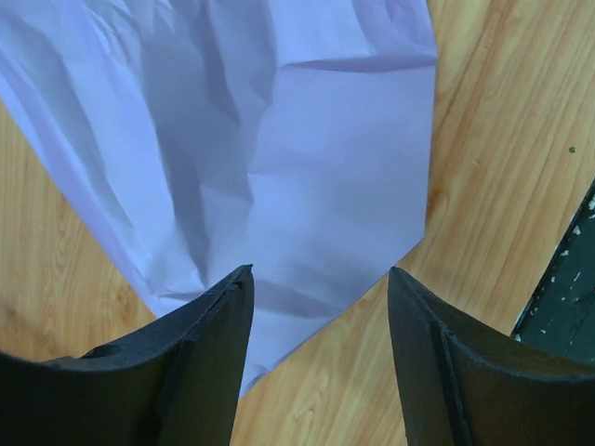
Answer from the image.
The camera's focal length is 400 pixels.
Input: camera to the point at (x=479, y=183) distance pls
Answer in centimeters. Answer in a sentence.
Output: The point at (x=479, y=183) lies at roughly 18.4 centimeters from the camera.
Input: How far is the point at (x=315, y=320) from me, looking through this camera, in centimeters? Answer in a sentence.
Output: The point at (x=315, y=320) is at a depth of 18.3 centimeters.
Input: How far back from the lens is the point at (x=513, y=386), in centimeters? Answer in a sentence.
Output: Along the camera's viewing axis, the point at (x=513, y=386) is 5.0 centimeters out.
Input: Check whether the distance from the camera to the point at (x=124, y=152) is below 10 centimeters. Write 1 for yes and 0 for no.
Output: 0
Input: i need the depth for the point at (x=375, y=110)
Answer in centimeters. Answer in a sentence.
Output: The distance between the lens and the point at (x=375, y=110) is 17.8 centimeters.
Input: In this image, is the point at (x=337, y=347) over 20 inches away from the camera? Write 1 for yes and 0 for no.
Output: 0
